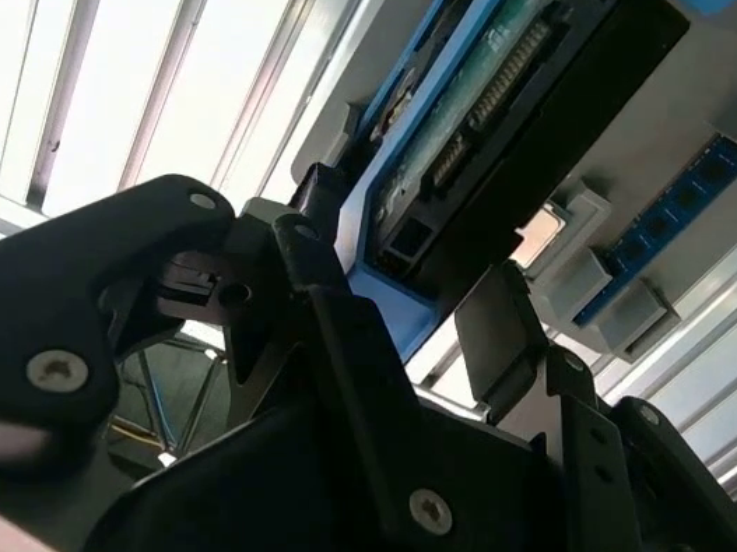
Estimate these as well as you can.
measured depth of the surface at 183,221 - 3.7 inches
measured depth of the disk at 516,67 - 3.8 inches
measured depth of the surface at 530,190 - 4.2 inches
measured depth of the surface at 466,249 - 4.3 inches
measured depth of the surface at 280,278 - 4.1 inches
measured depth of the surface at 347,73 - 9.5 inches
